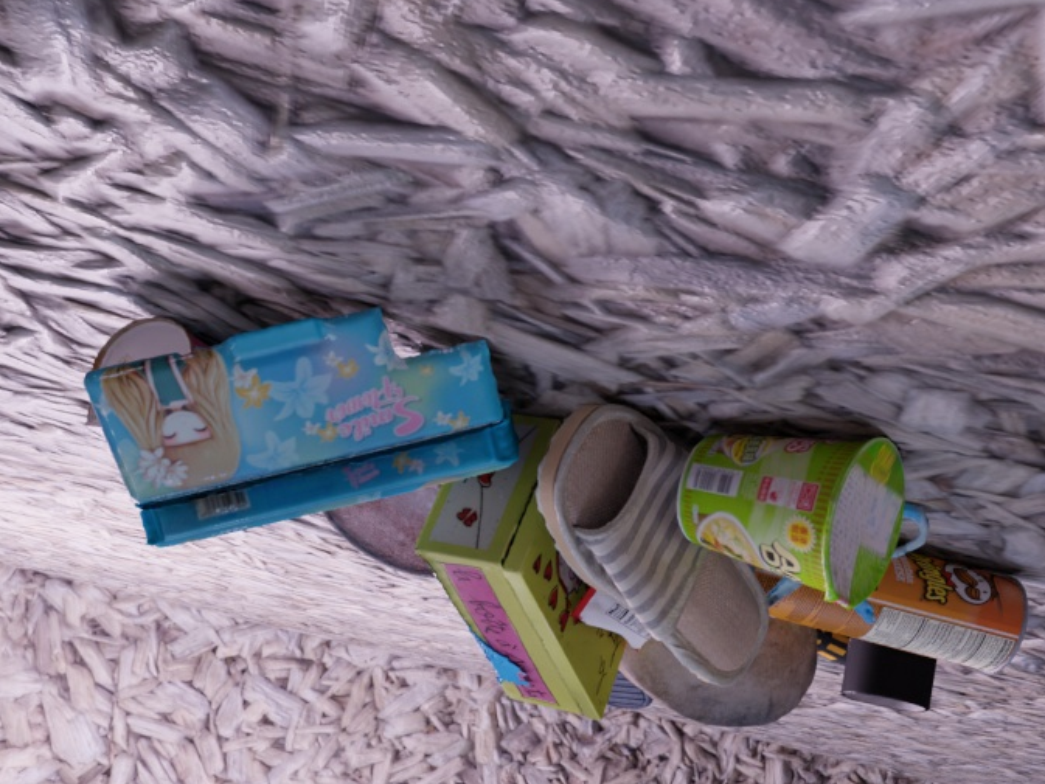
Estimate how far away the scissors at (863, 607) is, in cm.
96.9
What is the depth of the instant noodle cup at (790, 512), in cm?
83.8
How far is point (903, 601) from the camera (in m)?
1.02
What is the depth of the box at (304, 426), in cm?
83.5
